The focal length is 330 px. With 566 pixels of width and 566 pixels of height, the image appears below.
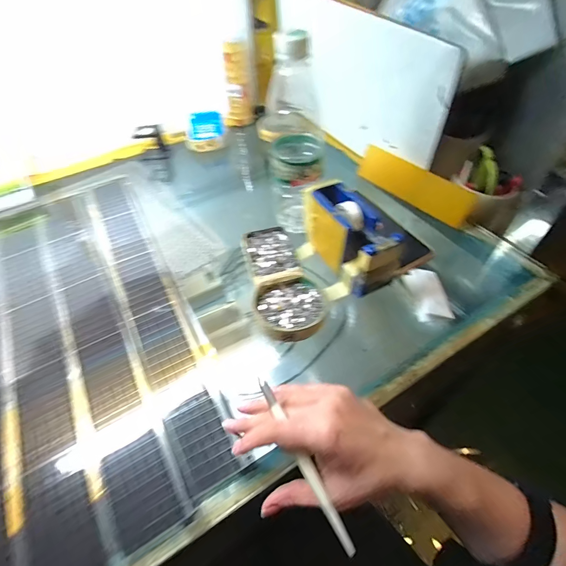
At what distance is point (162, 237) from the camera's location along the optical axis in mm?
478

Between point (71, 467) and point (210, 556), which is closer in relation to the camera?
point (71, 467)

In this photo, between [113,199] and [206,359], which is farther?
[113,199]

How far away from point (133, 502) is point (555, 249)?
0.936 meters

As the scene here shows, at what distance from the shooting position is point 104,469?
283mm

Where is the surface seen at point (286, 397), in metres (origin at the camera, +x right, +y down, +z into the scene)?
(0.003, 0.101, 0.294)

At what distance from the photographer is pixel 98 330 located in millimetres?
375

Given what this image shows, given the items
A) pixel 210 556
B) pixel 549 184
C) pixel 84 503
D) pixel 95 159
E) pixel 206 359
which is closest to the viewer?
pixel 84 503

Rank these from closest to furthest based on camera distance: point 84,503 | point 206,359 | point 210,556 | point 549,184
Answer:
point 84,503, point 206,359, point 549,184, point 210,556

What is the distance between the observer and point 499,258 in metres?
0.447

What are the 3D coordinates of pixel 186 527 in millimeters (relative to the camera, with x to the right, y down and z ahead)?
(-75, 190, 259)

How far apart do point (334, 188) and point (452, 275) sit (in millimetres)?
284

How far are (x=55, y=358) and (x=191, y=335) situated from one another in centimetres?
14.3

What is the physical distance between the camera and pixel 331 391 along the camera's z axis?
29.5cm

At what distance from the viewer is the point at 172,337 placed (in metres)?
0.367

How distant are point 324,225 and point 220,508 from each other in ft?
0.988

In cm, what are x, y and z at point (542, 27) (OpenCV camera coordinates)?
(29.7, -29.2, 38.2)

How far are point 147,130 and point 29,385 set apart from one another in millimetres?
472

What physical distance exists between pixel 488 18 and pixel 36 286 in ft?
2.198

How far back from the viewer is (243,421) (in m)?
0.291

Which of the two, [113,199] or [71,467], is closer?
[71,467]

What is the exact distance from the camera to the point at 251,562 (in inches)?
19.93

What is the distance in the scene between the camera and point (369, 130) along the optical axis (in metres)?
0.559
